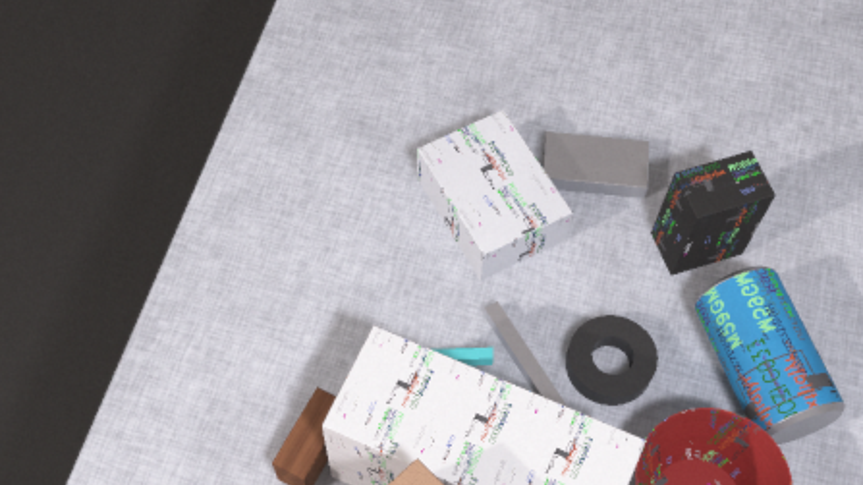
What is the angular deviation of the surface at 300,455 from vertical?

Approximately 90 deg

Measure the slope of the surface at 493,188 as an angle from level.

Approximately 0 deg

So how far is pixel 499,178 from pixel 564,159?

Approximately 2.9 in

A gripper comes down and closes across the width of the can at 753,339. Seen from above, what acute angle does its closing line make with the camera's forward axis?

Approximately 71 deg

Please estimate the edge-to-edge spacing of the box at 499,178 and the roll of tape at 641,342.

Approximately 3.0 in

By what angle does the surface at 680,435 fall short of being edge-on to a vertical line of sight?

Approximately 22 deg

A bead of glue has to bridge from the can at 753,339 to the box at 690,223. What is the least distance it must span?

Approximately 1.4 in

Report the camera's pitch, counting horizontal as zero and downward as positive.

Approximately 61 deg

